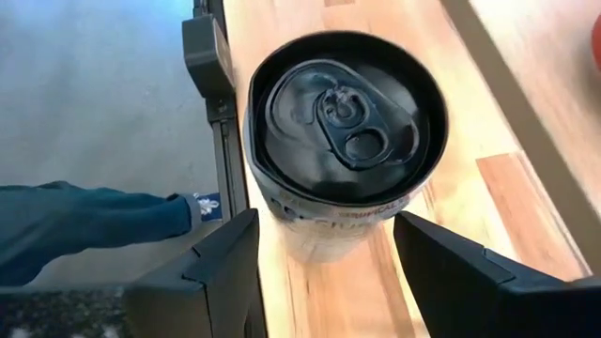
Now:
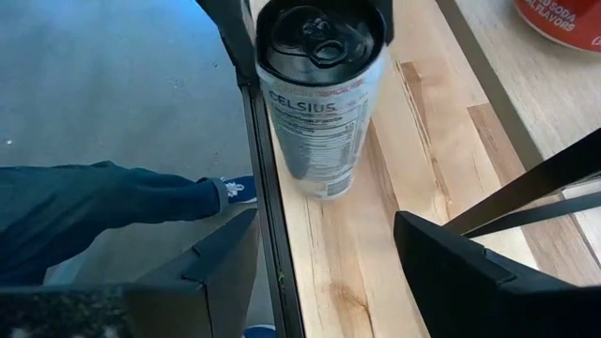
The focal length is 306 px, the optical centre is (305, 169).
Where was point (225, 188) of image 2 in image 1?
[198, 205]
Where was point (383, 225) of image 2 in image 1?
[382, 307]
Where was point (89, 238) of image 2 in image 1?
[36, 269]
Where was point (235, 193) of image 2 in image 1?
[209, 211]
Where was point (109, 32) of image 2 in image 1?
[76, 31]
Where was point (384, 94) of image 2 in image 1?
hidden
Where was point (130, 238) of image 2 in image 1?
[90, 257]
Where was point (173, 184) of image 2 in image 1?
[139, 204]
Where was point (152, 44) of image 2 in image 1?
[124, 47]
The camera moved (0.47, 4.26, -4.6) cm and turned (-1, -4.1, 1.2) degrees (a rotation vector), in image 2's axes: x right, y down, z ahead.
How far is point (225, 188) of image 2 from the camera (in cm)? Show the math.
In image 1: (198, 205)
Lens distortion: small
Without the rotation = (198, 205) rotated by (1, 4.1, -1.2) degrees = (223, 201)
Parallax in y = 201 - 188 = 13 px
Pixels from centre = 201 - 169 = 32 px
Depth = (focal length * move down - pixels from centre * move ahead) / parallax = (306 * 4.26 - 32 * (-4.6)) / 13 = (1303.56 - (-147.2)) / 13 = 1450.76 / 13 = 111.6 cm
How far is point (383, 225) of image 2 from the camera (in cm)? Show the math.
In image 1: (382, 307)
Lens distortion: small
Without the rotation = (382, 307) rotated by (1, 4.1, -1.2) degrees = (408, 302)
Parallax in y = 302 - 225 = 77 px
Pixels from centre = 302 - 169 = 133 px
Depth = (focal length * move down - pixels from centre * move ahead) / parallax = (306 * 4.26 - 133 * (-4.6)) / 77 = (1303.56 - (-611.8)) / 77 = 1915.36 / 77 = 24.9 cm
